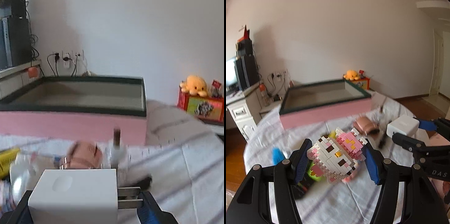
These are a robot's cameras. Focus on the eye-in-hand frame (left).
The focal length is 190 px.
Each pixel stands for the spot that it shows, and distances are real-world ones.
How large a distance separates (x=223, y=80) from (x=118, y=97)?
117.4 centimetres

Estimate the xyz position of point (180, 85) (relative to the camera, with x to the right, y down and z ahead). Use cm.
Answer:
(46.5, -19.2, 123.3)

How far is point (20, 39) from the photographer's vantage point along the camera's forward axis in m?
1.209

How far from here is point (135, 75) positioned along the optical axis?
1385 millimetres

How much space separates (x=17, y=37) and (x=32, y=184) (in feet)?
4.342

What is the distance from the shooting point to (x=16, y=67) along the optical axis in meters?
1.138

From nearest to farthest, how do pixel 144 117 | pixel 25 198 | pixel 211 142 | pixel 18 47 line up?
1. pixel 25 198
2. pixel 144 117
3. pixel 211 142
4. pixel 18 47

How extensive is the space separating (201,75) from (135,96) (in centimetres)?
104.1

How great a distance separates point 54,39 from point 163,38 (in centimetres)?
80.7

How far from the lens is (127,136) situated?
0.929 feet

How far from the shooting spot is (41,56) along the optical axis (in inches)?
56.48

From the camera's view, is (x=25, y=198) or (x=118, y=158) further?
(x=118, y=158)

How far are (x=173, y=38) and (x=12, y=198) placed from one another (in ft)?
4.497

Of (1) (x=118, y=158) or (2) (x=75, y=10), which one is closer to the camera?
(1) (x=118, y=158)

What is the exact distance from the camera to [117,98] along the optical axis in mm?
488

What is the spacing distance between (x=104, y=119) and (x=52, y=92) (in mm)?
289

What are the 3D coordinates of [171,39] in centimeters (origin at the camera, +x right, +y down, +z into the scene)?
(42.7, -53.0, 125.3)

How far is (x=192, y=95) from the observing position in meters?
1.160

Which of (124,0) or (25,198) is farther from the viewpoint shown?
(124,0)

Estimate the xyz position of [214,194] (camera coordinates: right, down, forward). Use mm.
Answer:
(126, 90, 187)

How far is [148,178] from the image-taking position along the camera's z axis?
0.201 meters

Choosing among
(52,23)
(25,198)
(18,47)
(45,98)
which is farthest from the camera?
(52,23)

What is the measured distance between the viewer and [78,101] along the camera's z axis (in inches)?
18.27
